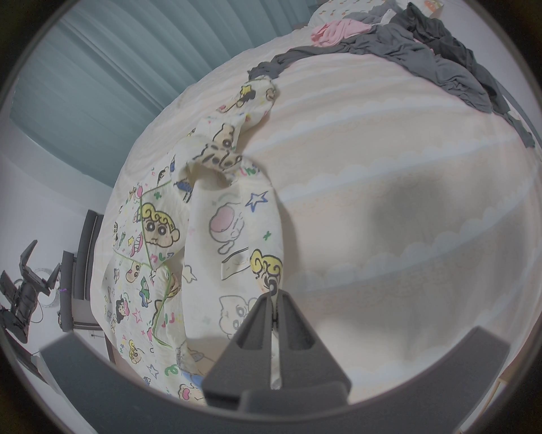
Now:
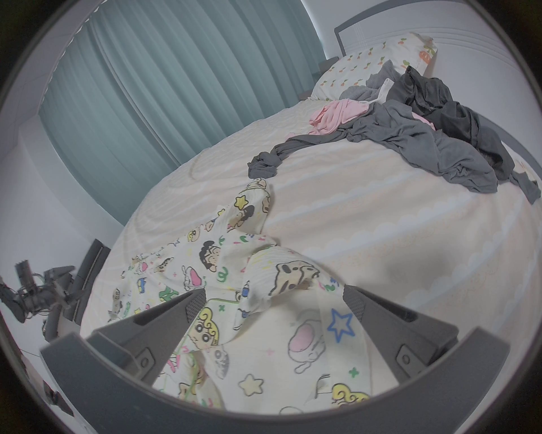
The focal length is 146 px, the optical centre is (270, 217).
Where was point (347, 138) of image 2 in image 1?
[350, 51]
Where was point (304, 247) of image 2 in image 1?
[318, 116]
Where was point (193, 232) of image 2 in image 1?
[194, 132]
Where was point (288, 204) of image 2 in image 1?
[296, 92]
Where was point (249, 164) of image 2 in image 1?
[249, 72]
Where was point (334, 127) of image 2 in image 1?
[336, 40]
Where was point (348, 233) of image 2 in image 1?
[360, 104]
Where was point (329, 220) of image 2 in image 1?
[339, 98]
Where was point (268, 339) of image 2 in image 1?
[293, 195]
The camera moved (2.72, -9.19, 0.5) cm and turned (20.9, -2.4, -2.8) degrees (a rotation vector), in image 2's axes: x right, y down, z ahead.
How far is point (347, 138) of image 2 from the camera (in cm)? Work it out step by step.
In image 1: (350, 51)
Lens distortion: too large to triangulate
Estimated depth ≈ 29.0 cm
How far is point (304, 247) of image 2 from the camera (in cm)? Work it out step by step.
In image 1: (318, 116)
Lens distortion: too large to triangulate
Estimated depth ≈ 16.9 cm
